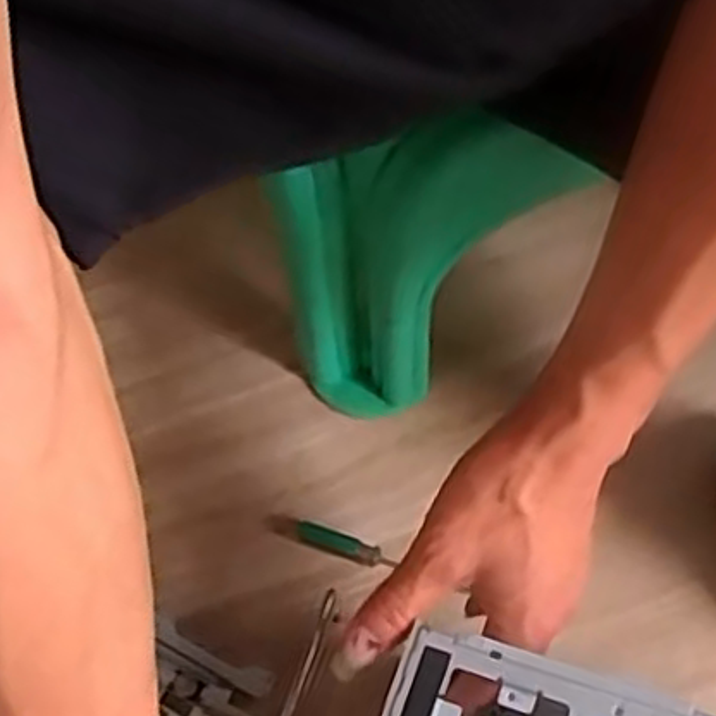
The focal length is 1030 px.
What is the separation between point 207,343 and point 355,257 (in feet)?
0.532

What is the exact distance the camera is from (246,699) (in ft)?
1.834

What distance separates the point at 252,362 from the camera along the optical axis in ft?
2.206

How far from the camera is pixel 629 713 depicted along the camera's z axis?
38.4 centimetres

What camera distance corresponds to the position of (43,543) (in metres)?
0.302

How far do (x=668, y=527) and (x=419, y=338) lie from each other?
0.641 feet

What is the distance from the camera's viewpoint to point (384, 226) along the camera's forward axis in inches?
20.51

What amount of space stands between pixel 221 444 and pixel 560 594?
29.3cm

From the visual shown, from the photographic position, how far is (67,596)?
0.313 m

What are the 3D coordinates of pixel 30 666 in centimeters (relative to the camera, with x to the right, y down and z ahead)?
(-9.9, 9.4, 31.0)

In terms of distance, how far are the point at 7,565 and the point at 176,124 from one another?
0.547 ft

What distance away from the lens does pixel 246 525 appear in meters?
0.633

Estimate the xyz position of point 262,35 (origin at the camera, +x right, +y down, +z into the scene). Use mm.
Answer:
(-30, -103, 360)

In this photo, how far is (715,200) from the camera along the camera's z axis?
0.336 meters

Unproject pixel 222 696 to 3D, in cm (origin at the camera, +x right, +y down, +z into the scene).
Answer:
(-7.5, 18.8, 55.7)

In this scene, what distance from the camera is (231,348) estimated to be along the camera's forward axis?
2.206ft
